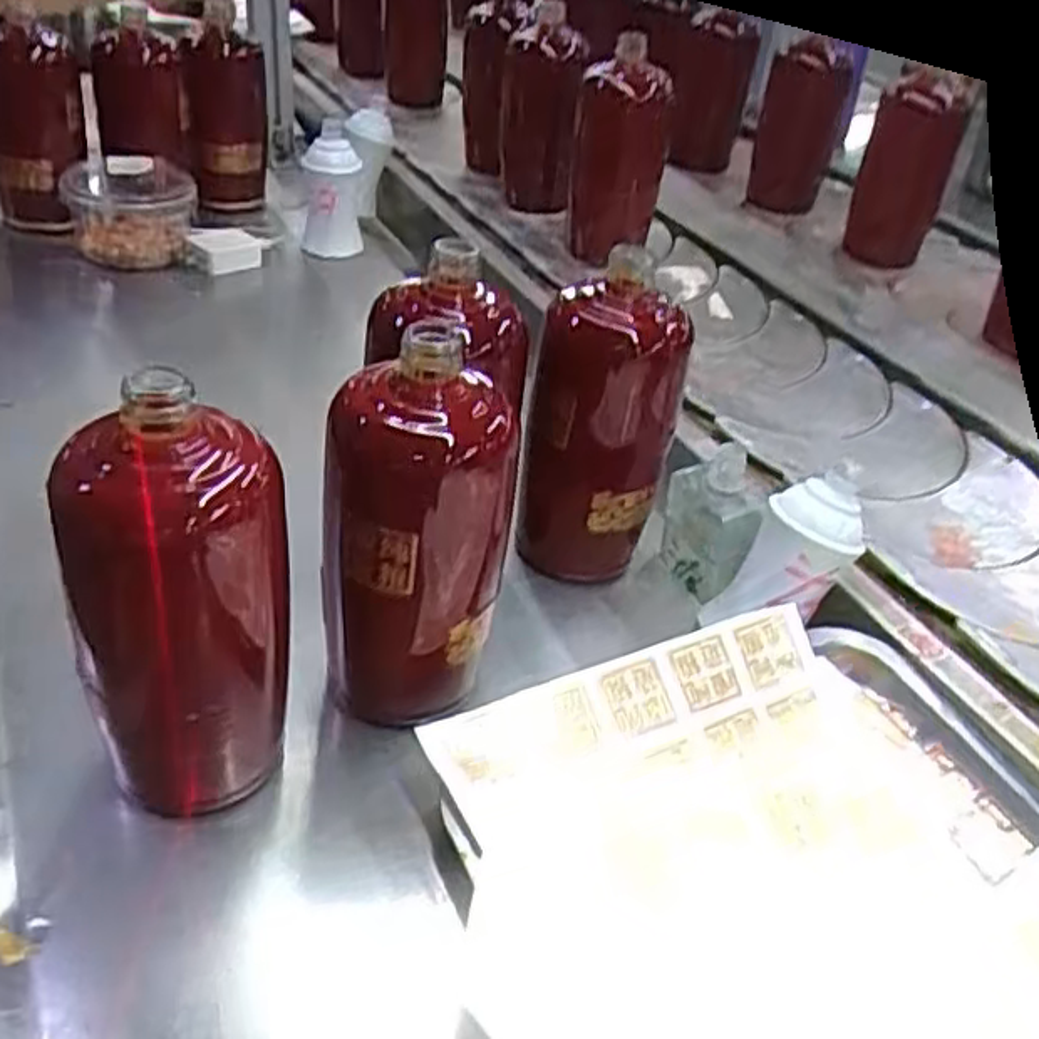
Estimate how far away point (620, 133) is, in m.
0.90
